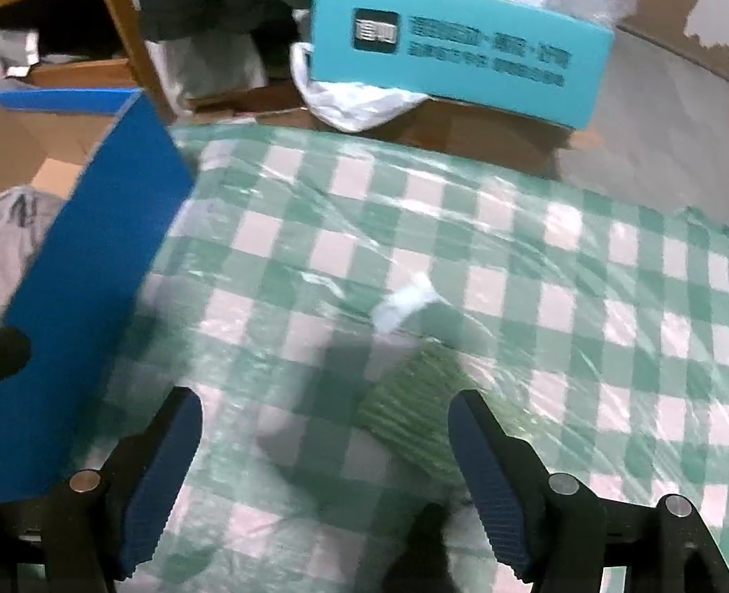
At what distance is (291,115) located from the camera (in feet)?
2.178

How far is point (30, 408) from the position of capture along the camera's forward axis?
0.663ft

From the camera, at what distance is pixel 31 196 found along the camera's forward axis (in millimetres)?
270

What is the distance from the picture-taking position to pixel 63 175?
352 millimetres

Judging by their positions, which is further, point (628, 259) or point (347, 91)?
point (347, 91)

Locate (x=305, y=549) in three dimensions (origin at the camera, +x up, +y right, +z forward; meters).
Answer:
(-0.158, -0.034, 0.235)

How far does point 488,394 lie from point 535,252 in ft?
0.391

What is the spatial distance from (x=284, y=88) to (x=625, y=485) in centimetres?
76.6

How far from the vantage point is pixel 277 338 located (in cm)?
29.3

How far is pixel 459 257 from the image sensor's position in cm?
32.3

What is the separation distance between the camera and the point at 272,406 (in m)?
0.275

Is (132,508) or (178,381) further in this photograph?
(178,381)

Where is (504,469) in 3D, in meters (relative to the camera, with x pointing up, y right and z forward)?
(-0.036, 0.030, 0.082)

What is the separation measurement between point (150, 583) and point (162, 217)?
0.267m

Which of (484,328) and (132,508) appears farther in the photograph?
(484,328)

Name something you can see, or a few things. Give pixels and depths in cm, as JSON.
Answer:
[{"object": "green knit", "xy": [414, 410], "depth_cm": 28.1}, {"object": "small white scrap", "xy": [407, 303], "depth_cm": 29.8}, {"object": "desk", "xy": [623, 338], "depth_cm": 29.9}]

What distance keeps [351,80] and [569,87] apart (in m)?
0.259

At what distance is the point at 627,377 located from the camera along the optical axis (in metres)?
0.288
